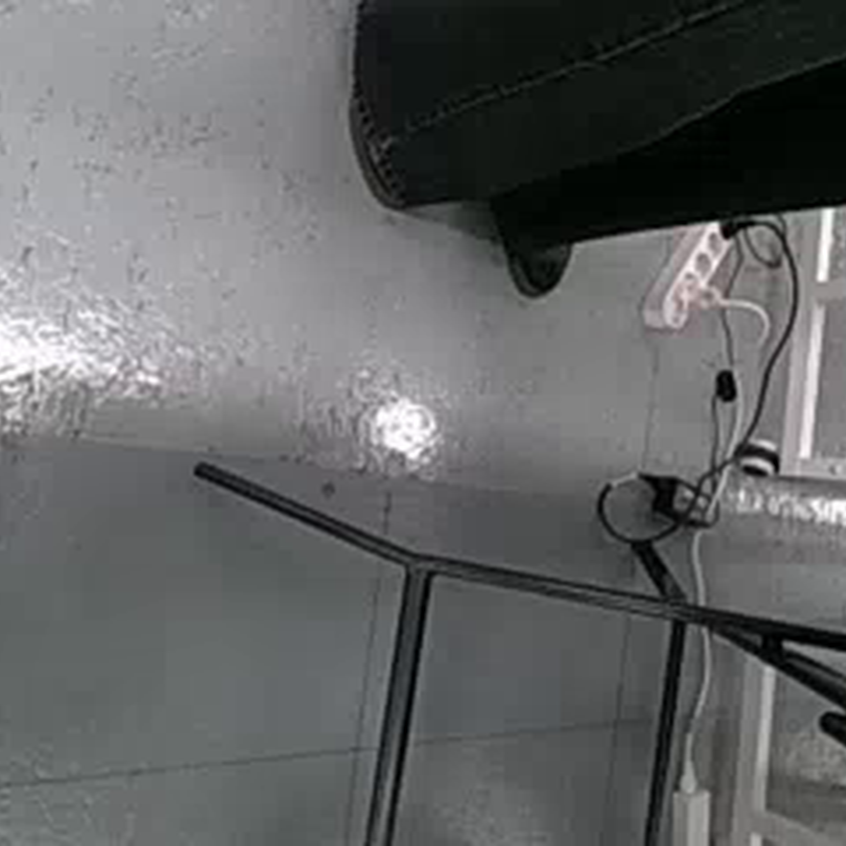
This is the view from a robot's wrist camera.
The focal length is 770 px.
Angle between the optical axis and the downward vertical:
36 deg
